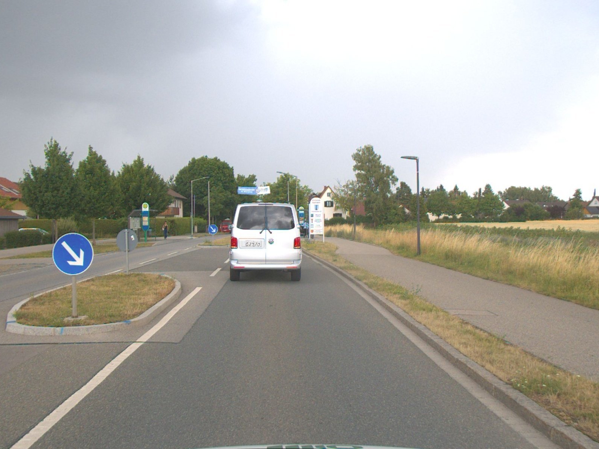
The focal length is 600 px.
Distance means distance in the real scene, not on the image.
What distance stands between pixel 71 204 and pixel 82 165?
26.3ft

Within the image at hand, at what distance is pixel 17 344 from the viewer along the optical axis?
304 inches

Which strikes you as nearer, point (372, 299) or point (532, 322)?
point (532, 322)

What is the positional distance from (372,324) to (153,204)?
4677cm

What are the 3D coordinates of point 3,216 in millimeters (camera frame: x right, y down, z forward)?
(-22209, -573, 44741)

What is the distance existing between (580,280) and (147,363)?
400 inches

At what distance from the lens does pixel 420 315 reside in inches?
371

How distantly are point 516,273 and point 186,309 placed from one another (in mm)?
9757

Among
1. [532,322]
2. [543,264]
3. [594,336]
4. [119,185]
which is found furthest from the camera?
[119,185]

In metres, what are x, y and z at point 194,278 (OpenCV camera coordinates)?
(-2.85, 1.40, 16.27)

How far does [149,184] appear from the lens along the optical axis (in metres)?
53.1

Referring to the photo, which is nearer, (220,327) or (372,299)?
(220,327)

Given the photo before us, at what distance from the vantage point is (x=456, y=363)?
665 centimetres

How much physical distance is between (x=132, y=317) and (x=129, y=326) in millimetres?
810

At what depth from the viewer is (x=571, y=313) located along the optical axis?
10.4 metres

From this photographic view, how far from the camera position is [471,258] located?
68.9ft

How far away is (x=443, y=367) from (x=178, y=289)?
293 inches

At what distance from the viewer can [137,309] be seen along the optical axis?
9856 millimetres

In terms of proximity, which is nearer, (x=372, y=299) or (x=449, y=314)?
(x=449, y=314)

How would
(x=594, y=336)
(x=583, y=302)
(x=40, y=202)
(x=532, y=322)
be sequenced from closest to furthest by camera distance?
(x=594, y=336) → (x=532, y=322) → (x=583, y=302) → (x=40, y=202)

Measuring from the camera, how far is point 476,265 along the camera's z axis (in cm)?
1956

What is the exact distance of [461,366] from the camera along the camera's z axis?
21.6ft

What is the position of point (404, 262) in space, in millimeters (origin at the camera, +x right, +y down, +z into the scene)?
(4014, 1375, 23282)
